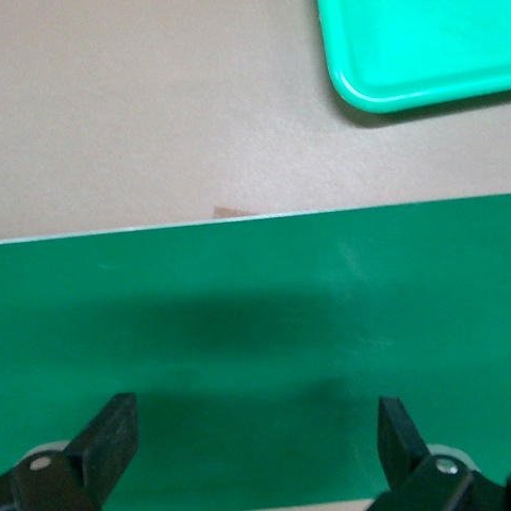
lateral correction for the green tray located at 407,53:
Right
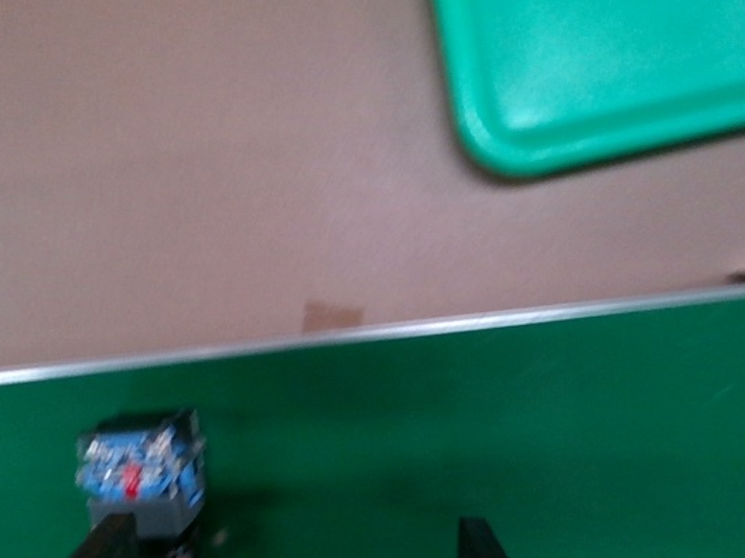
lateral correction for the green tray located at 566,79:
Right
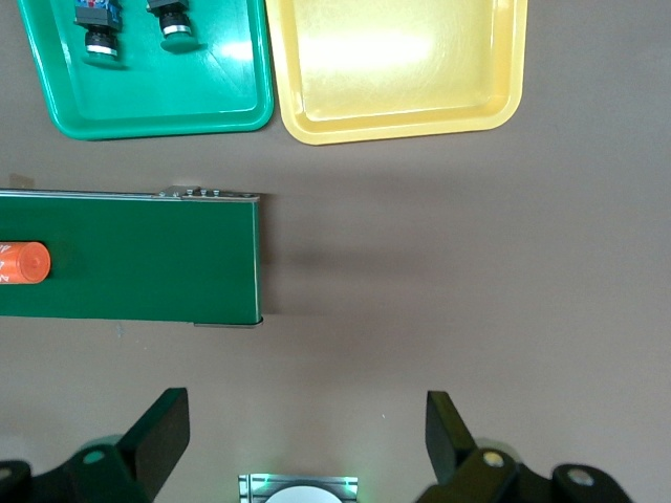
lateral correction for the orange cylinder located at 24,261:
Left
